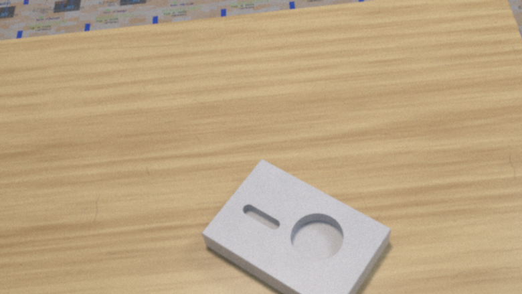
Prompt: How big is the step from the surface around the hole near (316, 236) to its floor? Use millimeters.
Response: 11

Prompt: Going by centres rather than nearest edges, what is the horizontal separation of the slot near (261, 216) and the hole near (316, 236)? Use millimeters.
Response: 44

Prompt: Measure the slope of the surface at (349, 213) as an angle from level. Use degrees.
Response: 0

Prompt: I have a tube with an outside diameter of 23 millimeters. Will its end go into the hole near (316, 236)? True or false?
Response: True

